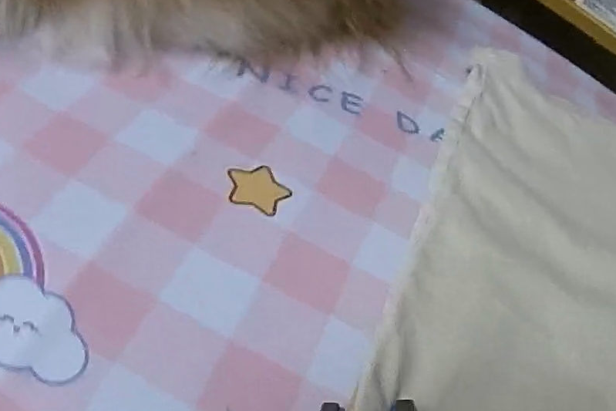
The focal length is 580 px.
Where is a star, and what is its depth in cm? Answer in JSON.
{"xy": [257, 189], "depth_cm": 21.5}
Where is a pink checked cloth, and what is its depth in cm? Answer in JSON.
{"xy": [26, 272], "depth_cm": 15.4}
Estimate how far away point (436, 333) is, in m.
0.193
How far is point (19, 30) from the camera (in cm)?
20.4
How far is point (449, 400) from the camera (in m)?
0.177
